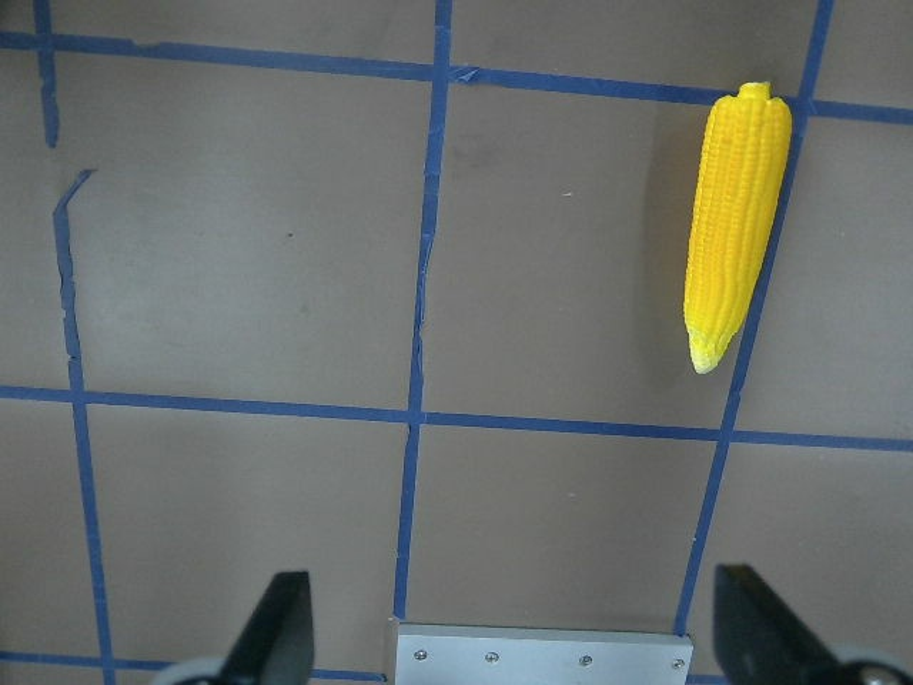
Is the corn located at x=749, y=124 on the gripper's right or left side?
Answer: right
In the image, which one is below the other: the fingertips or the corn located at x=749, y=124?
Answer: the fingertips
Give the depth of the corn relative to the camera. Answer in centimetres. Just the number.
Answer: 38.7
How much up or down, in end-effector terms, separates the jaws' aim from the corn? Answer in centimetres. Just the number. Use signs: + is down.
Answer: -16.2
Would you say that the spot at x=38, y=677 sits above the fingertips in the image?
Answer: no
